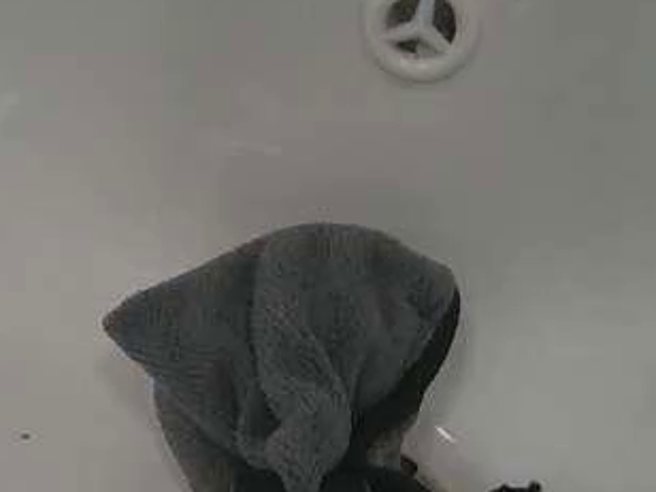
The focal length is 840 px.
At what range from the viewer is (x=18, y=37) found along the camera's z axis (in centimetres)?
23.2

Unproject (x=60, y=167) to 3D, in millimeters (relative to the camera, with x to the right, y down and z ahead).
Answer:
(-81, -24, 248)

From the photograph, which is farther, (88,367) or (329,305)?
(88,367)

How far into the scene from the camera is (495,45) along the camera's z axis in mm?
215

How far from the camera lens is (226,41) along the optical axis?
0.225 m

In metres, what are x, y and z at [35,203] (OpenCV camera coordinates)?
(-0.091, -0.013, 0.253)

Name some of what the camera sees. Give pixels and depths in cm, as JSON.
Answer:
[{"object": "towel", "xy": [297, 346], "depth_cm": 18.8}]

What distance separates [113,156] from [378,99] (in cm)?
8.0

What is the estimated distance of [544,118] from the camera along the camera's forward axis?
0.718 ft

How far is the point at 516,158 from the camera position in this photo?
225 mm

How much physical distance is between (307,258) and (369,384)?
33mm

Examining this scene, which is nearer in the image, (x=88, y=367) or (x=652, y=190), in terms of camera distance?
(x=652, y=190)

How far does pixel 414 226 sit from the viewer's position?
0.238m

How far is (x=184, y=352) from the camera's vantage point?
0.639 ft

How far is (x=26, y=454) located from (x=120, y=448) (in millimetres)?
27

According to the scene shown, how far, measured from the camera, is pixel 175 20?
0.224 metres

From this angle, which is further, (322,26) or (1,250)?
(1,250)

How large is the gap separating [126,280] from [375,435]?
0.102m
